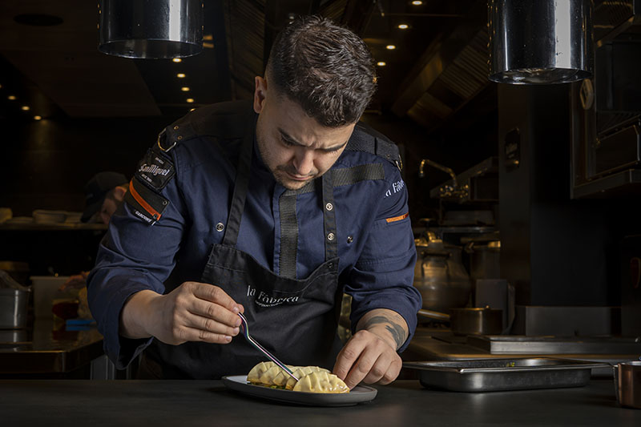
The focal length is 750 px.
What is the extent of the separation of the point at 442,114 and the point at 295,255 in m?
4.43

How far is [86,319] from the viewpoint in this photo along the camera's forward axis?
3.32 m

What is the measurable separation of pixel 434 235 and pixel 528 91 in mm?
1088

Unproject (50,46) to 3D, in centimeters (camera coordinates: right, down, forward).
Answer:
(-184, -114, 506)

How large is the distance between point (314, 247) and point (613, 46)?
1269 mm

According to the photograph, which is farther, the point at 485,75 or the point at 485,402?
the point at 485,75

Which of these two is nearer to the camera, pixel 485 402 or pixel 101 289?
pixel 485 402

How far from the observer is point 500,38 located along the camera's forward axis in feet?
4.55

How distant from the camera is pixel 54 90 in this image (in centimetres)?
630

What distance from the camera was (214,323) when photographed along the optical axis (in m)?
1.25

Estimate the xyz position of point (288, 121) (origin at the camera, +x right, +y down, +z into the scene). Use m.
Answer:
(-0.06, -0.18, 1.42)

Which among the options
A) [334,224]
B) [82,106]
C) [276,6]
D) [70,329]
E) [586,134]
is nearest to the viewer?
[334,224]

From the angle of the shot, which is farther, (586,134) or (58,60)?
(58,60)

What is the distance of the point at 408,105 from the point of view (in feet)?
20.2

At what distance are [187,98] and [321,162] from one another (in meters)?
5.50

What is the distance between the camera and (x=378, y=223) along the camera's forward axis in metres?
1.75

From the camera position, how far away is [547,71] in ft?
4.76

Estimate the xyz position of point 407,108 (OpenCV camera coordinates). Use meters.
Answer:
(0.74, -0.89, 6.33)

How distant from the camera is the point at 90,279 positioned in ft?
4.95

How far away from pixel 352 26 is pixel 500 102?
998 mm

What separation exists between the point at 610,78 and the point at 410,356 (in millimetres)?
1210

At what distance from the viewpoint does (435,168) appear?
7387 mm

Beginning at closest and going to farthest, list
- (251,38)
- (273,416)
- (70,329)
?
(273,416)
(70,329)
(251,38)
